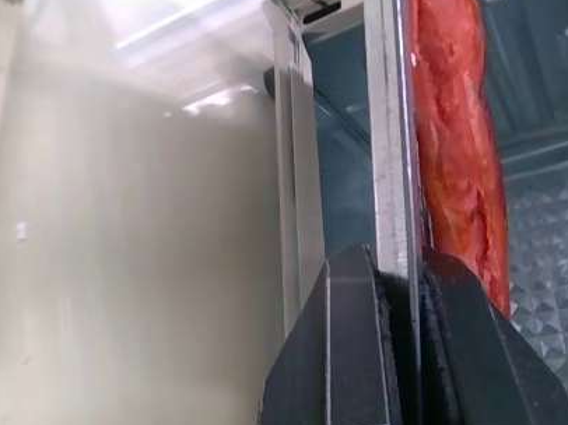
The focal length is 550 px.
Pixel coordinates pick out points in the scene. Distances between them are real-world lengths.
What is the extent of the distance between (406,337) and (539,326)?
32.0 centimetres

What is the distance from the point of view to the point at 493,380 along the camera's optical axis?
0.194 ft

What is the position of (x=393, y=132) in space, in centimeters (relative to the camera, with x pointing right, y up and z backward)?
(1.7, 1.2, -8.4)

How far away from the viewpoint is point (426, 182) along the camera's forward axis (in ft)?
0.34

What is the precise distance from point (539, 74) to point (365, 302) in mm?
300

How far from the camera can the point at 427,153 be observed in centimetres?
10.6

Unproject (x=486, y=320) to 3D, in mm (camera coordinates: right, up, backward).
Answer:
(25, -13, -66)

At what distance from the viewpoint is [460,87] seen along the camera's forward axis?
0.359 feet

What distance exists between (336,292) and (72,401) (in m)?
0.12

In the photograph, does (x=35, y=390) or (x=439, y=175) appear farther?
(x=35, y=390)

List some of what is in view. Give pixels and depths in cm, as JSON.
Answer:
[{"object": "sausage", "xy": [453, 160], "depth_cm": 10.5}]

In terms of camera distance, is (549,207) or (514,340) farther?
(549,207)

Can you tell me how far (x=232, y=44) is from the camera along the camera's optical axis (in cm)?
29.3

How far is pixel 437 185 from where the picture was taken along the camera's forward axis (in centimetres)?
10.5

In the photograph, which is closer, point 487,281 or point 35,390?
point 487,281

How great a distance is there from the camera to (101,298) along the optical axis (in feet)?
0.62

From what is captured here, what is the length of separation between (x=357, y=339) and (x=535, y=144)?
1.111ft

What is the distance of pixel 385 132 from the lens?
3.36 inches
